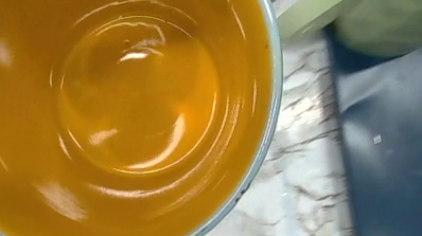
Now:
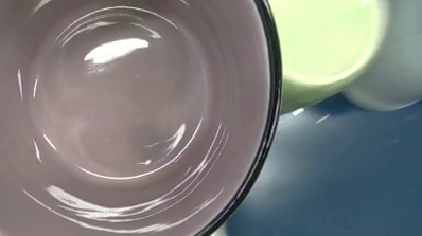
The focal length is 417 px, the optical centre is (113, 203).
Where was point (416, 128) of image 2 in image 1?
out of view
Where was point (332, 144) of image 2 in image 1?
out of view
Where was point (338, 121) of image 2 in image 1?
out of view
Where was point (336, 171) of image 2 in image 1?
out of view
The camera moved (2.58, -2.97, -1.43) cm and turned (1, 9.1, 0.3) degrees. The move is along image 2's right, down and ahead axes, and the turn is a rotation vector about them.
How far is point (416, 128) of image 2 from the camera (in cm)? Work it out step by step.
Same point in image 1: out of view, so can't triangulate
Depth: about 31.1 cm
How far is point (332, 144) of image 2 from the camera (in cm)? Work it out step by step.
Same point in image 1: out of view, so can't triangulate
Depth: about 31.2 cm
